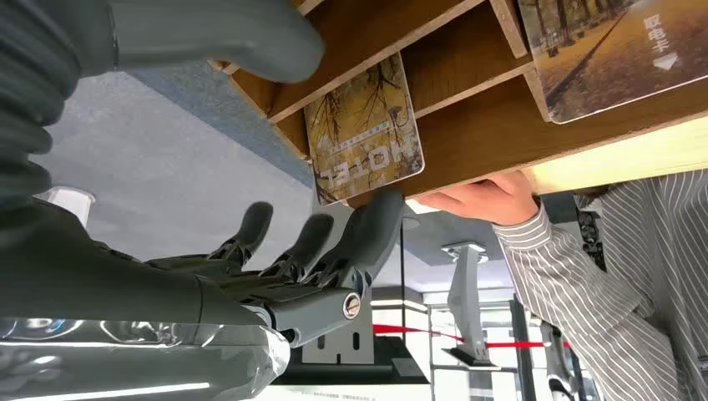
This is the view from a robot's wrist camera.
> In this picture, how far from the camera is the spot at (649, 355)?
roughly 37.6 centimeters
